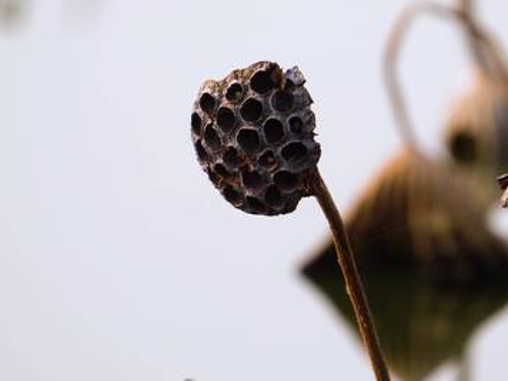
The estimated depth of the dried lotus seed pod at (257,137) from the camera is 1.3 m.
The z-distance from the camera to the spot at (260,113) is 1.3 m.
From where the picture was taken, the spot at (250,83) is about 1.3 m away.
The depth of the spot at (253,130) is 1.3 m.
